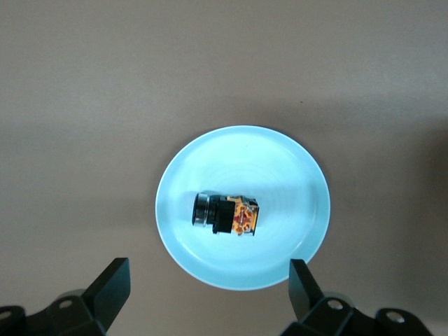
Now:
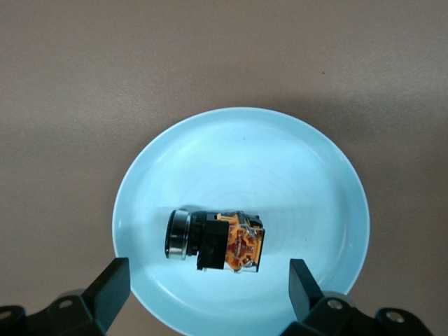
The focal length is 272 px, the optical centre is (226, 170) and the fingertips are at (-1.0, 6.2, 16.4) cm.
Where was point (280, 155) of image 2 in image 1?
[271, 158]
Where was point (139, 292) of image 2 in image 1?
[172, 250]
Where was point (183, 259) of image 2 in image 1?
[204, 226]
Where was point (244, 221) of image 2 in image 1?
[245, 201]
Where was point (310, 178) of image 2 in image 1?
[291, 173]
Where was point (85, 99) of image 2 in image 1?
[136, 115]
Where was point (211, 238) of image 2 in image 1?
[222, 212]
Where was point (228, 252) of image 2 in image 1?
[234, 222]
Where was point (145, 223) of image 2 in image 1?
[176, 202]
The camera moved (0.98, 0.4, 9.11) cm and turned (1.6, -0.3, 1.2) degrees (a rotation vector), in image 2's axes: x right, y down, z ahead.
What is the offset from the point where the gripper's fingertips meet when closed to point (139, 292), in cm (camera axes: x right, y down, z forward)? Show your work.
Same point in image 1: (172, 250)
Lens distortion: small
With the camera's turn undone = (172, 250) rotated by (-1.6, 0.3, -1.2) degrees = (175, 259)
Parallax in x = 175 - 139 = 36 px
Pixels from centre = 175 - 226 = -51 px
Depth = (focal length * move right - pixels from centre * move ahead) / parallax = (272 * 0.98 - (-51) * 9.11) / 36 = (266.56 - (-464.61)) / 36 = 731.17 / 36 = 20.3 cm
Right of the camera = (x - centre x) * depth / focal length = (139 - 226) * 20.3 / 272 = -6.5 cm
Down from the camera = (y - centre y) * depth / focal length = (292 - 170) * 20.3 / 272 = 9.1 cm
From the fingertips = (right, down, depth) - fingertips = (-6.5, 9.1, 20.3) - (-1.0, 6.2, 16.4) = (-5.5, 2.9, 3.9) cm
Between the fingers? no
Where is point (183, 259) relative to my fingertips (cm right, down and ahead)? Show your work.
Same point in image 1: (204, 226)
Lens distortion: small
With the camera's turn undone = (204, 226) rotated by (-1.6, 0.3, -1.2) degrees = (207, 234)
Parallax in y = 234 - 259 = -25 px
Pixels from centre = 234 - 170 = 64 px
Depth = (focal length * move down - pixels from centre * move ahead) / parallax = (272 * 0.4 - 64 * 9.11) / (-25) = (108.8 - 583.04) / (-25) = -474.24 / (-25) = 19.0 cm
Right of the camera = (x - centre x) * depth / focal length = (183 - 226) * 19.0 / 272 = -3.0 cm
Down from the camera = (y - centre y) * depth / focal length = (259 - 170) * 19.0 / 272 = 6.2 cm
From the fingertips = (right, down, depth) - fingertips = (-3.0, 6.2, 19.0) - (-1.0, 6.2, 16.4) = (-2.0, 0.0, 2.6) cm
Between the fingers? no
